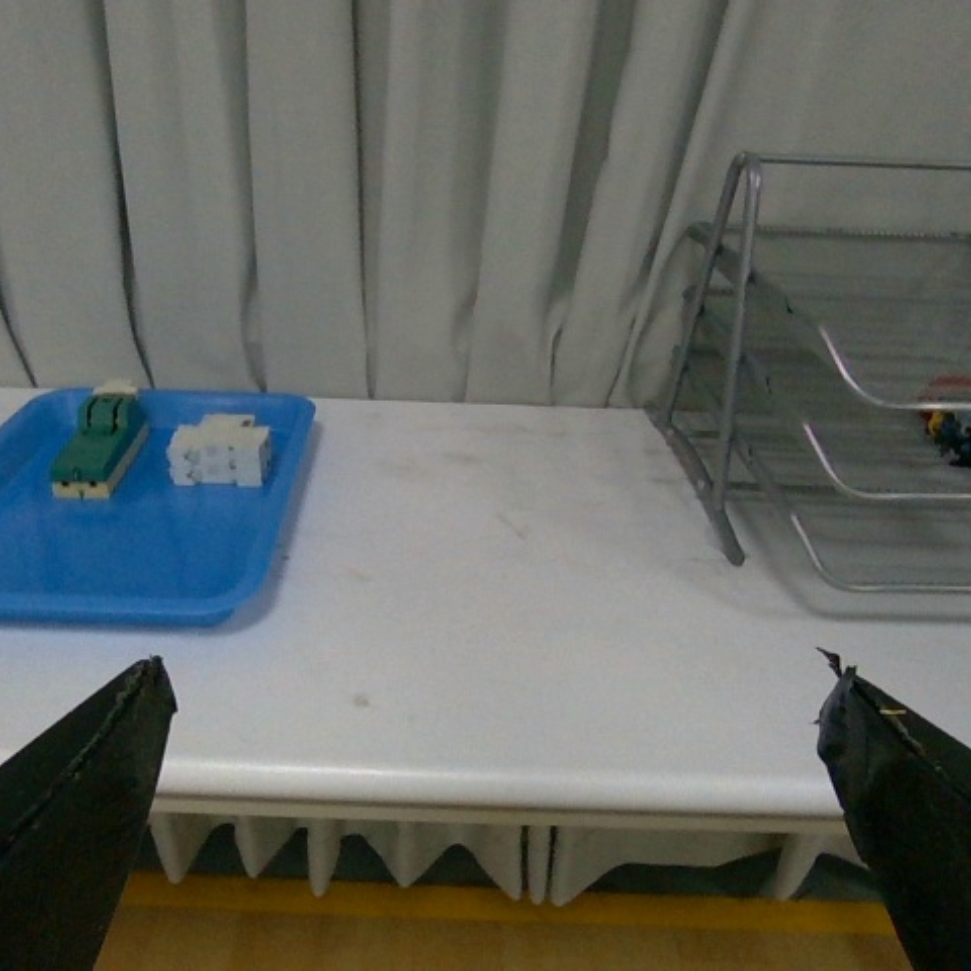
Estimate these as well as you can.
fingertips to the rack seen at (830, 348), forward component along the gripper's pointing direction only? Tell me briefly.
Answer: About 14.2 in, forward only.
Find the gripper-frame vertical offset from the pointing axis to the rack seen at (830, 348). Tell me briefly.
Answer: Move the gripper 3.4 in down.
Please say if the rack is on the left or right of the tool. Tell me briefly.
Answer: Right, as far as I can tell.
